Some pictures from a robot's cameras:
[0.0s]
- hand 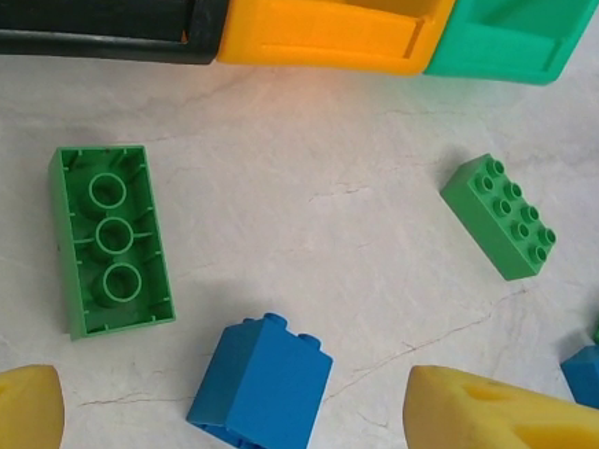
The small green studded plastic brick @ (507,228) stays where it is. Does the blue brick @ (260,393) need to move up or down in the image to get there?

up

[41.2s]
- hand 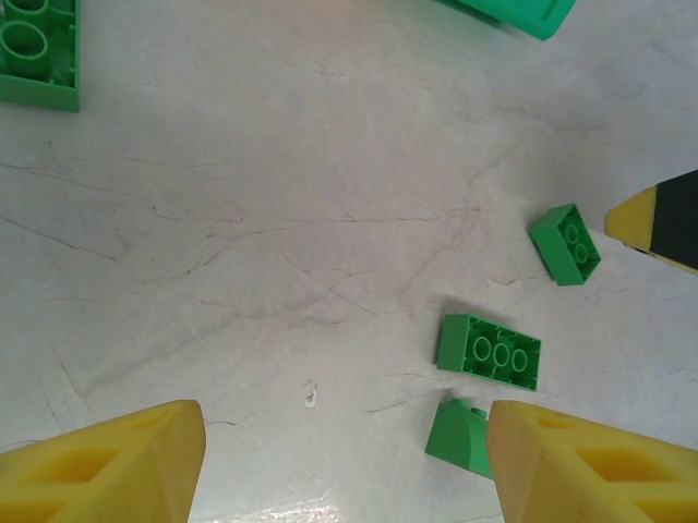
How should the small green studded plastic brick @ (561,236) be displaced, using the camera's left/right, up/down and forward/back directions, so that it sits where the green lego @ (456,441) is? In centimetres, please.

left: 8.5 cm, down: 11.0 cm, back: 6.0 cm

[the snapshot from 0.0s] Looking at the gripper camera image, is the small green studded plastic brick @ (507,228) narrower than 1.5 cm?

nope

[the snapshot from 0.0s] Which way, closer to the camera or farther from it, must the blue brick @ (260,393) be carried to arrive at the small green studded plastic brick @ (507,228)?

farther

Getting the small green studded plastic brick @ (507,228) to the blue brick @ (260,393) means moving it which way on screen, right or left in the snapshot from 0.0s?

left

